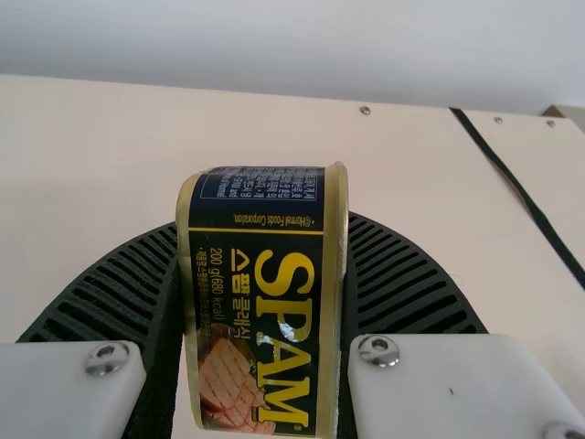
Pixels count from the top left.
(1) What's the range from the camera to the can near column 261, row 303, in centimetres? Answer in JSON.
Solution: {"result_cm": 10.3}
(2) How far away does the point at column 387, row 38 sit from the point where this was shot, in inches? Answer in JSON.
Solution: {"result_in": 18.0}
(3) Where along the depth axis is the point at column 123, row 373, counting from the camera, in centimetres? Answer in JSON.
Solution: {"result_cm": 6.4}
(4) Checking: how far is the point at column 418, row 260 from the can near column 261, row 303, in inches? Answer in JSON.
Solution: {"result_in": 1.8}
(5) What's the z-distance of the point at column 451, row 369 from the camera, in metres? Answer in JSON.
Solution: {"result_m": 0.062}
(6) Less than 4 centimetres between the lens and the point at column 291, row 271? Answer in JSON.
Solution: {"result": false}
